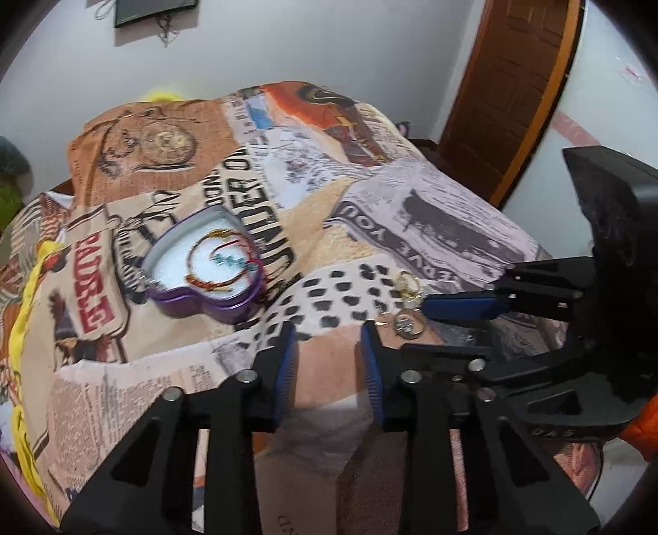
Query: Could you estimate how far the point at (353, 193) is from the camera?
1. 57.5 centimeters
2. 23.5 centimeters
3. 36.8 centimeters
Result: 2.
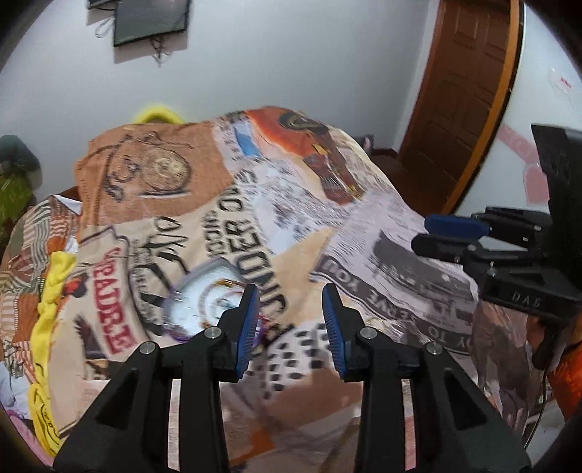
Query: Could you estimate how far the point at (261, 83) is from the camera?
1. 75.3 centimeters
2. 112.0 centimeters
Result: 2.
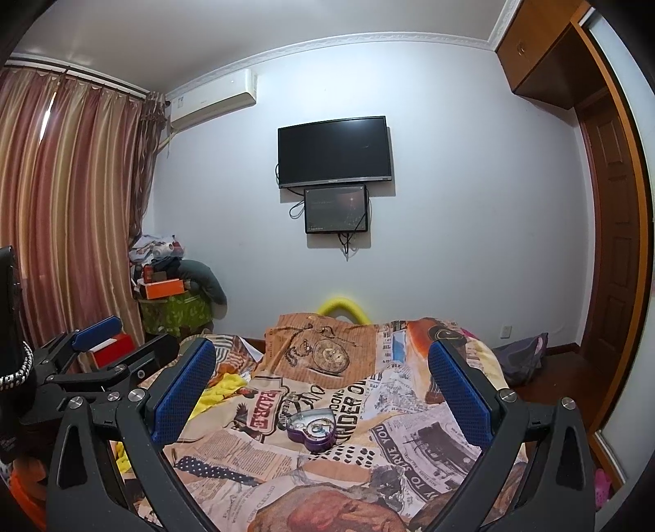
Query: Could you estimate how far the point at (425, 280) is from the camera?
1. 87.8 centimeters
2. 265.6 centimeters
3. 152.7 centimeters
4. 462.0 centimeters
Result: 3.
